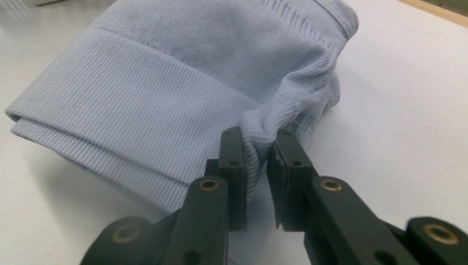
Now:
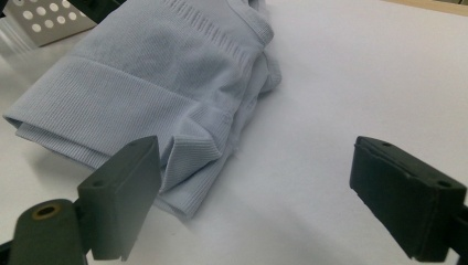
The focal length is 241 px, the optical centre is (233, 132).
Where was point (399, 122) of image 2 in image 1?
[465, 170]
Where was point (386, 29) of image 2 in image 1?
[438, 51]
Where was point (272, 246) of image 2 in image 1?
out of view
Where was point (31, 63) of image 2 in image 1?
[28, 26]
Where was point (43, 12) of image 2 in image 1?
out of view
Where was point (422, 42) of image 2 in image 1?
out of view
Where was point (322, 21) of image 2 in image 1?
[369, 29]
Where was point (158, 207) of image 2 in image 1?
hidden
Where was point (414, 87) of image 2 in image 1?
out of view
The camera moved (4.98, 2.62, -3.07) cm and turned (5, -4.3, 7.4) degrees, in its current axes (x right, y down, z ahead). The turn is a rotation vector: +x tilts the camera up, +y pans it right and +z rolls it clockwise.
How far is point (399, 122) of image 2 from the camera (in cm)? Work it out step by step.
Match in image 1: (465, 170)
Lens distortion: small
With the camera's turn undone = (465, 170) rotated by (-5, 4.3, -7.4) degrees = (511, 161)
Shift in x = 511 - 399 = 112 px
Pixels from centre = 511 - 233 = 278 px
Depth = (focal length × move right - pixels from centre × move ahead) / shift = (241 × 4.98 - 278 × (-3.07)) / 112 = (1200.18 - (-853.46)) / 112 = 2053.64 / 112 = 18.3 cm
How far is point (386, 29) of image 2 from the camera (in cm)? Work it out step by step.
Match in image 1: (438, 51)
Lens distortion: small
With the camera's turn undone = (438, 51) rotated by (-5, 4.3, -7.4) degrees = (453, 42)
Shift in x = 453 - 386 = 67 px
Pixels from centre = 453 - 233 = 220 px
Depth = (focal length × move right - pixels from centre × move ahead) / shift = (241 × 4.98 - 220 × (-3.07)) / 67 = (1200.18 - (-675.4)) / 67 = 1875.58 / 67 = 28.0 cm
